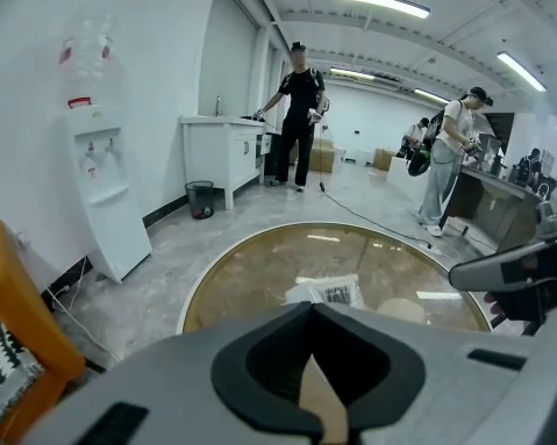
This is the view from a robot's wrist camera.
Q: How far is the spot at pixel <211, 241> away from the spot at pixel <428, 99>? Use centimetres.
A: around 682 centimetres
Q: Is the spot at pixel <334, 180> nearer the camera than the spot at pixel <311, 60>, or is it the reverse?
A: the spot at pixel <334, 180>
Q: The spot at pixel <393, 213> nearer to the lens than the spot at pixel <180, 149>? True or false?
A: false
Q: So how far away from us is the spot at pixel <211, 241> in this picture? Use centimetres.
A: around 121 centimetres
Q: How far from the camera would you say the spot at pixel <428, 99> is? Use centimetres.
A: around 355 centimetres
